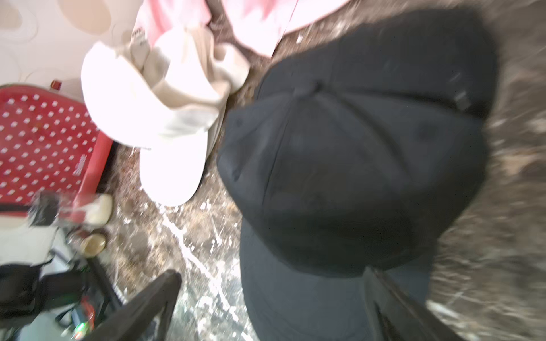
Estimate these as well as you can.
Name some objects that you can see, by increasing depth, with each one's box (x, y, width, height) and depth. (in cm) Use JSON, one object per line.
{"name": "white baseball cap", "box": [81, 27, 168, 179], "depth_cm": 22.5}
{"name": "pink cloth", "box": [135, 0, 214, 57], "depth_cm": 24.8}

